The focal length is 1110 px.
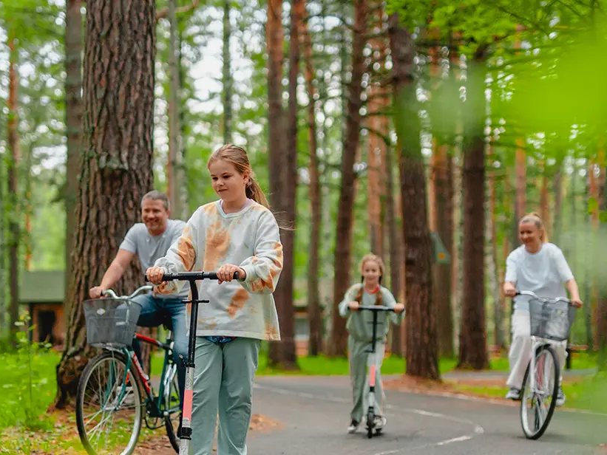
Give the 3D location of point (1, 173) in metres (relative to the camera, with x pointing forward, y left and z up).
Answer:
(41.23, 11.38, 2.02)

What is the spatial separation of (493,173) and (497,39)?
19427 millimetres

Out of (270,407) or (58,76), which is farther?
(58,76)

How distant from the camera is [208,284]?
529 centimetres

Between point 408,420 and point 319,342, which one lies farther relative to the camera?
point 319,342

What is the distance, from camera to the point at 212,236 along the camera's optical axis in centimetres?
541

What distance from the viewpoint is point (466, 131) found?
19760 mm

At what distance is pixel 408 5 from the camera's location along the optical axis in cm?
1666

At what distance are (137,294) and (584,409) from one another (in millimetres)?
7602

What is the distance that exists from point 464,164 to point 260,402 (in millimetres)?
8813

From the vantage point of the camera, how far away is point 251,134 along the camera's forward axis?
4448 centimetres

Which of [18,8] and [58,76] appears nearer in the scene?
[18,8]

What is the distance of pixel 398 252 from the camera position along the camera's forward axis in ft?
127

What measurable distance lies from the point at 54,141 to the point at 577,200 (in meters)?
40.2

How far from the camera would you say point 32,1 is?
21682 millimetres

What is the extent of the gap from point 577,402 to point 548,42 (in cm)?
473

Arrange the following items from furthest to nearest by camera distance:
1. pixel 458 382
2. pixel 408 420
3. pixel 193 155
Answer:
1. pixel 193 155
2. pixel 458 382
3. pixel 408 420

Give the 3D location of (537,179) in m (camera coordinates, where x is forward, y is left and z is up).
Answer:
(56.39, -11.73, 2.39)

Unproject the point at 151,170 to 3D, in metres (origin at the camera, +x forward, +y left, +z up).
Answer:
(9.61, 1.33, 0.49)

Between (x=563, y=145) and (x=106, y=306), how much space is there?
27.7 feet

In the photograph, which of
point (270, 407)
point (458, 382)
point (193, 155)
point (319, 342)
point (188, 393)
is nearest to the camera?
point (188, 393)

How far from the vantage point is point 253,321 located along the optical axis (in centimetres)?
527

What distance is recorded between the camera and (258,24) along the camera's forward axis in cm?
3316
